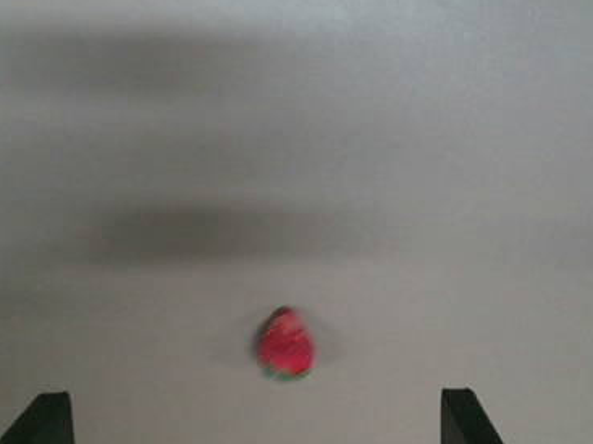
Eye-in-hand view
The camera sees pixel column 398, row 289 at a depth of 371 mm.
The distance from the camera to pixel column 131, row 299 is 358 mm.
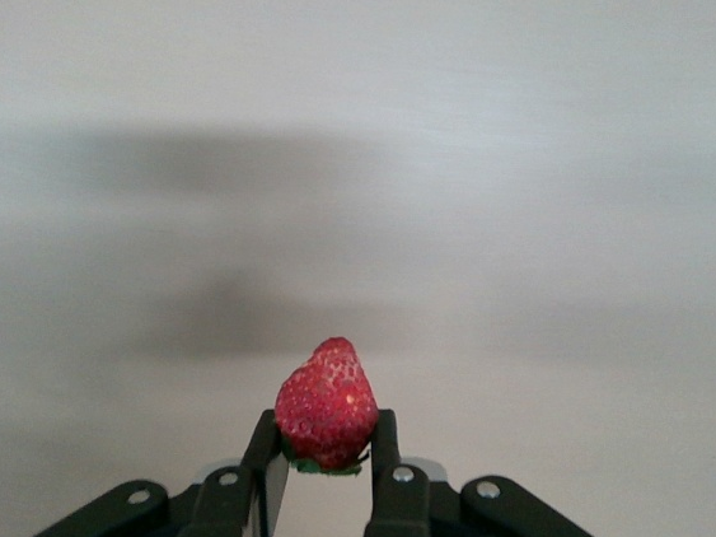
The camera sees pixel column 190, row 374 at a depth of 279 mm.
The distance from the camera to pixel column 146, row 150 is 250 mm.
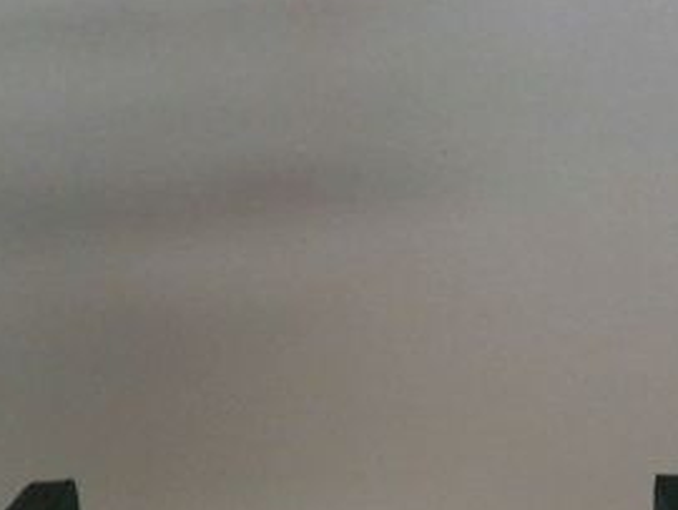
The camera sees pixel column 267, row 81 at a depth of 577 mm.
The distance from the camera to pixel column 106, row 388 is 660 mm.
